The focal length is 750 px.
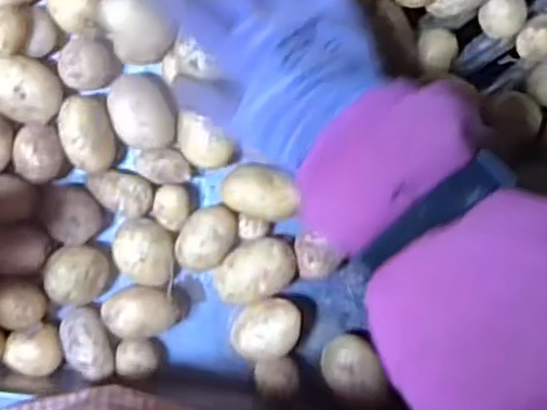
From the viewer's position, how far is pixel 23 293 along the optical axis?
443 mm

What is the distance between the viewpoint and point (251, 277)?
1.532ft

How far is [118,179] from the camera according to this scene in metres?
0.458

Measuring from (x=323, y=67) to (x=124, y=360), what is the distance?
225mm

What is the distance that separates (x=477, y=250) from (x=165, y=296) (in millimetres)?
207

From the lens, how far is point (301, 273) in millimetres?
481

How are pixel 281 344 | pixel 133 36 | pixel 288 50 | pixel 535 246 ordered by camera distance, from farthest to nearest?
1. pixel 281 344
2. pixel 133 36
3. pixel 288 50
4. pixel 535 246

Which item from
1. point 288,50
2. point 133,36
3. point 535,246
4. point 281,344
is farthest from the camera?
point 281,344

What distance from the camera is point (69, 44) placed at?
1.450 ft

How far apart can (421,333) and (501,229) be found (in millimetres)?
58

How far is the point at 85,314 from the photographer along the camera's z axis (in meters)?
0.462

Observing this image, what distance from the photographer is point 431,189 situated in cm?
34.5

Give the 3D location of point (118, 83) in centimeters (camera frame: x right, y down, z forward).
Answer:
(-9.5, -7.4, 45.4)

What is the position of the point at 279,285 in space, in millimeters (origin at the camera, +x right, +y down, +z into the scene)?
(3, 50, 472)

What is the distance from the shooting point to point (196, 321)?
0.490m

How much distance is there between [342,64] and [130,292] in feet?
0.626

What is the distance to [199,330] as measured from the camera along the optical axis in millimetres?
490

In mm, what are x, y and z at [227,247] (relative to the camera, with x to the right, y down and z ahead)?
(-29, 26, 467)

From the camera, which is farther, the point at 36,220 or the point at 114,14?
the point at 36,220

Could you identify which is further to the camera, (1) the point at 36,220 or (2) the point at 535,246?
(1) the point at 36,220

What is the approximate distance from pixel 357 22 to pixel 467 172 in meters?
0.108

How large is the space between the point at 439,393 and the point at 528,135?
217mm
